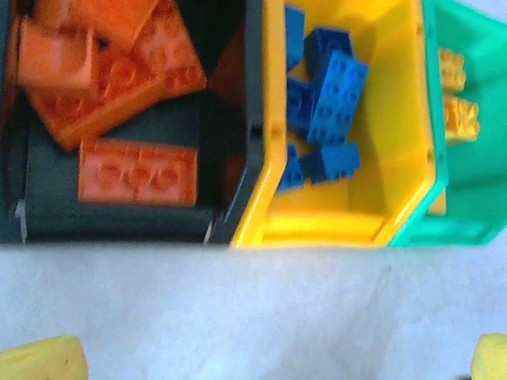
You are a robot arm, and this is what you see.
Q1. For reaching the orange rectangular plastic brick located at (121, 171), does the small blue brick located at (323, 40) go up or down in the picture?
A1. Down

Q2. Given the fingertips' 0.3 m straight-line range, does the yellow bin located at (406, 152) lie out of range? Yes or no?
A2. No

Q3. Measured against the yellow bin located at (406, 152), does the orange rectangular plastic brick located at (121, 171) sit left or right in the frame?
A3. Left

Q4. To reach the blue lego located at (330, 163) in this image, which way should the small blue brick located at (323, 40) go vertically?
A4. Down

